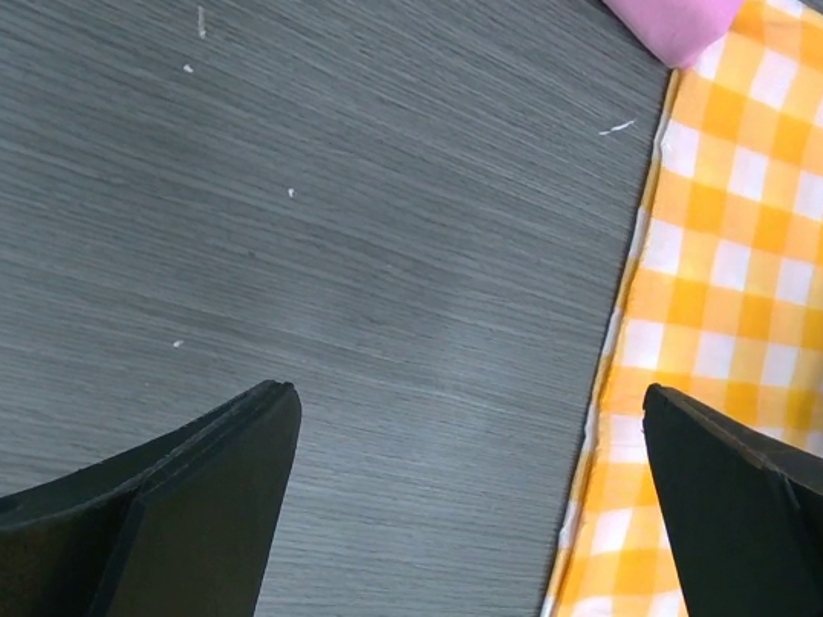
Horizontally speaking, is the orange-and-white checked cloth @ x=806, y=147 right of the tool tip?
yes

What's the range from the camera to the orange-and-white checked cloth @ x=806, y=147? In centimetres, please.
33.8 centimetres

